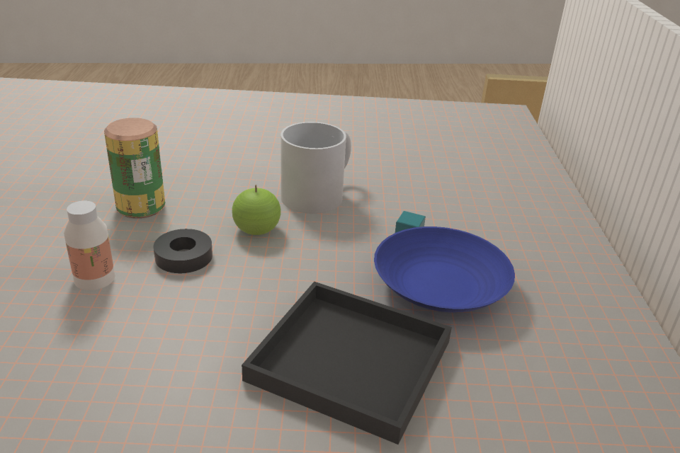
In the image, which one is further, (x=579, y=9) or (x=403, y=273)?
(x=579, y=9)

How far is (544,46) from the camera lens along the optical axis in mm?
3859

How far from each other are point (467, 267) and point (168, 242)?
1.224ft

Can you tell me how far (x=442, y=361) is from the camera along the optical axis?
676mm

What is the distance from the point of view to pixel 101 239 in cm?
72.3

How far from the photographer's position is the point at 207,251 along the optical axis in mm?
789

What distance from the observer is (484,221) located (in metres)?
0.918

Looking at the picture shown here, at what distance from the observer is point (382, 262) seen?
0.782 metres

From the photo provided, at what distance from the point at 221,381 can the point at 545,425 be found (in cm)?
31.3

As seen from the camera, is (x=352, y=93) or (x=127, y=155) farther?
(x=352, y=93)

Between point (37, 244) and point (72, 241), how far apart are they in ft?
0.454

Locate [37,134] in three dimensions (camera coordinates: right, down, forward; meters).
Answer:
(-0.506, -0.153, 1.084)

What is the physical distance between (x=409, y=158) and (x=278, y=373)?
536mm

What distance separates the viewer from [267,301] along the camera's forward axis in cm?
74.4

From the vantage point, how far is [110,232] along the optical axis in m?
0.848

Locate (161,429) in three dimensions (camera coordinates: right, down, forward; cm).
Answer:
(-16.1, 18.3, 58.4)

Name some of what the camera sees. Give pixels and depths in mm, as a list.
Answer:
- bottle (88, 247): 716 mm

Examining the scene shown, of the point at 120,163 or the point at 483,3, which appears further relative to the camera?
the point at 483,3
